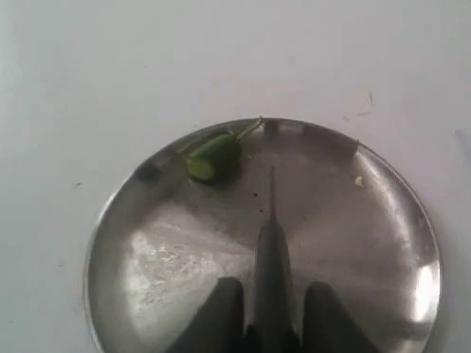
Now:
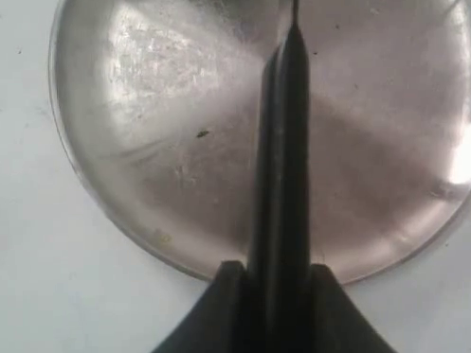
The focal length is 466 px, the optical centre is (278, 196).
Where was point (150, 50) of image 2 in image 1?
[162, 250]
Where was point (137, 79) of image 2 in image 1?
[151, 272]
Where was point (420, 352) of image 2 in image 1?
out of view
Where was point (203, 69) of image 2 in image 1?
[202, 259]
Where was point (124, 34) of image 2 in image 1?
[143, 241]
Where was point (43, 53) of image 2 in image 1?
[78, 261]
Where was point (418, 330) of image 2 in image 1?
out of view
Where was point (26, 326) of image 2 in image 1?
out of view
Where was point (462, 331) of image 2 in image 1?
out of view
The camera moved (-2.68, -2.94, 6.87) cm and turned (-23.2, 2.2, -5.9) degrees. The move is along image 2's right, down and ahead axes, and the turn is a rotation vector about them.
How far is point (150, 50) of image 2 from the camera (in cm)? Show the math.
Match in image 1: (162, 250)
Lens distortion: small
Corrected for the turn = (162, 250) rotated by (23.2, -2.2, 5.9) degrees = (142, 43)
Disparity in x = 142 − 150 = -8 px, too small to triangulate
Estimated depth ≈ 29.8 cm
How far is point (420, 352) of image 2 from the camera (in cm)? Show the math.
Match in image 1: out of view, so can't triangulate
Estimated depth ≈ 28.0 cm
